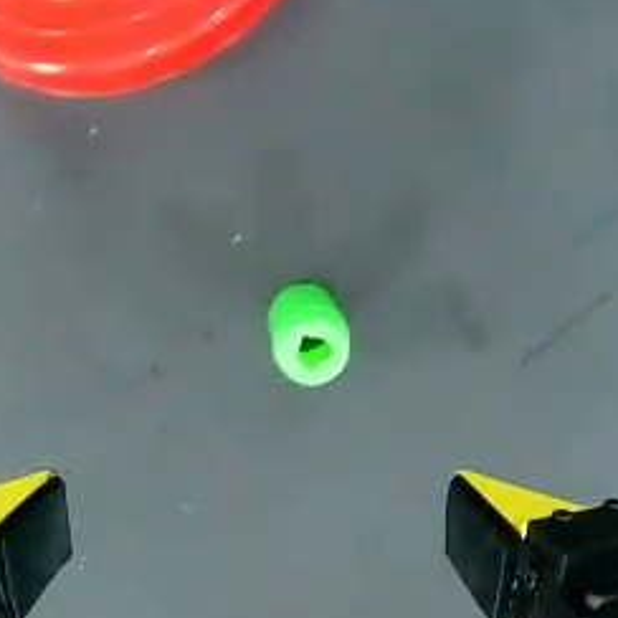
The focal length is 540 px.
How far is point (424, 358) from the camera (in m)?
0.22
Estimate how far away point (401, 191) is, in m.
0.21
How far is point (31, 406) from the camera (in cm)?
22.7
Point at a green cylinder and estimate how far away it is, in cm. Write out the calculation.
Location: (305, 335)
Opposite edges: (269, 334), (348, 334)
Apparent size = 348 − 269 = 79 px
True size ≈ 2.5 cm
Distance = focal length × true size / apparent size = 540 × 2.5 / 79 = 17.1 cm
